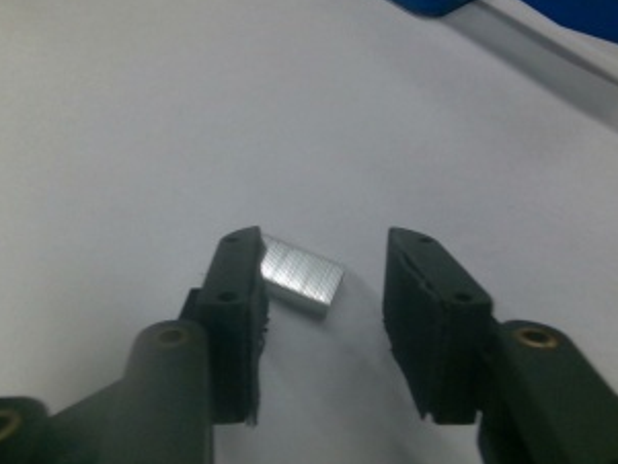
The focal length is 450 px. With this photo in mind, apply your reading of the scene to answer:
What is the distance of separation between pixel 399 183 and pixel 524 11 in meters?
0.112

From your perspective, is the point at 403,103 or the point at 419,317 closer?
the point at 419,317

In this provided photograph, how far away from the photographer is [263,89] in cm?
16.1

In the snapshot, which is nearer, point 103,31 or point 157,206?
point 157,206

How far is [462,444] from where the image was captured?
10.2 centimetres

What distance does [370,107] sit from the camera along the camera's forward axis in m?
0.158

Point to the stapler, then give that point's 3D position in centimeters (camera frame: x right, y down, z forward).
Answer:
(612, 17), at (9.6, -6.8, 14.6)

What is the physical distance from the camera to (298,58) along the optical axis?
6.71 inches

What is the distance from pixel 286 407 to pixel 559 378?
0.062 m

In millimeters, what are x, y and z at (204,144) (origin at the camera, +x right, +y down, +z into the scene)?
(-35, -29, 146)

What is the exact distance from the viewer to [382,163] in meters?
0.145

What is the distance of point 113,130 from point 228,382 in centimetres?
11.1

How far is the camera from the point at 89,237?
0.409ft

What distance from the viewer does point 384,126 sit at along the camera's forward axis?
0.153 m

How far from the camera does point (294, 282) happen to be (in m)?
0.110

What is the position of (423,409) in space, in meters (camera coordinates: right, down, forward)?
(0.019, 0.030, 0.076)

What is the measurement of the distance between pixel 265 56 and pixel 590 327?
13.8cm

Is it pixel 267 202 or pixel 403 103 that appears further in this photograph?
pixel 403 103
